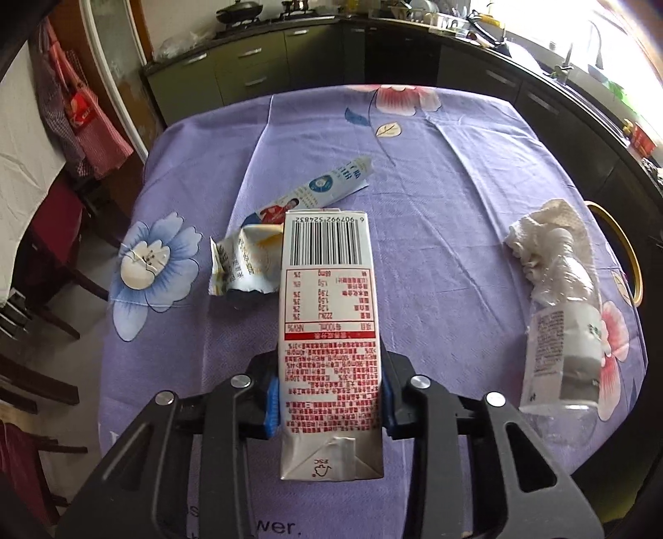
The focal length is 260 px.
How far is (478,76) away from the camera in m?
0.61

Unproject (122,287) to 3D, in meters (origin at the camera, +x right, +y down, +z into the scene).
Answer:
(-0.203, 0.016, 0.190)

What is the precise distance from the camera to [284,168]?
256 mm

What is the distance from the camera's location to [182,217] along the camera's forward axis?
0.760ft

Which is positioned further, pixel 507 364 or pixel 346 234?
pixel 507 364

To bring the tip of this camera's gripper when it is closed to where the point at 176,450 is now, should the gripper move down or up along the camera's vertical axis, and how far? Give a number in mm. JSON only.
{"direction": "down", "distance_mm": 16}

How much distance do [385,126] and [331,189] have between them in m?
0.17

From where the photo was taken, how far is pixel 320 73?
1.37 meters

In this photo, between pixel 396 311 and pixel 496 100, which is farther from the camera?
pixel 496 100

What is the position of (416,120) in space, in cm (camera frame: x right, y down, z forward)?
(12.6, -21.8, 30.6)

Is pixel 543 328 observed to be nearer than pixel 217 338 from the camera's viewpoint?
Yes

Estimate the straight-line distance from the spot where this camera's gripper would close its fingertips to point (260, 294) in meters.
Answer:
0.07

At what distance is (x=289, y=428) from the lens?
0.08 meters

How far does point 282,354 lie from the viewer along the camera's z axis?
0.09m

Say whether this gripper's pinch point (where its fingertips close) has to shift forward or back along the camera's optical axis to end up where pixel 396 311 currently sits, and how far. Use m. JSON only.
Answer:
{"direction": "forward", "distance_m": 0.042}

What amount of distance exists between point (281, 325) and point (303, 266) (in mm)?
25

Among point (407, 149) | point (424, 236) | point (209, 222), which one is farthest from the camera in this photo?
point (407, 149)

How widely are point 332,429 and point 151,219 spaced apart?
28.3cm

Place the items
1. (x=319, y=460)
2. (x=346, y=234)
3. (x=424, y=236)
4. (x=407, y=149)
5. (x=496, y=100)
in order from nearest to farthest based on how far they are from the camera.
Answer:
(x=319, y=460), (x=346, y=234), (x=424, y=236), (x=407, y=149), (x=496, y=100)

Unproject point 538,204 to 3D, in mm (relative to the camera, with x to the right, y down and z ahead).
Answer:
(251, -80, 220)

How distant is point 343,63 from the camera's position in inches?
53.02

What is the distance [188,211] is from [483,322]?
0.29 m

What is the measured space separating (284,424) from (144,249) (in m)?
0.24

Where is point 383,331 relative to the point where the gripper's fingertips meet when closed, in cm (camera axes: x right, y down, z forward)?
(3.7, 0.5, 3.5)

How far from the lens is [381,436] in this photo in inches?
2.93

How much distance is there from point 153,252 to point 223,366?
0.471 feet

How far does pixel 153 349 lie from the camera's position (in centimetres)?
16.3
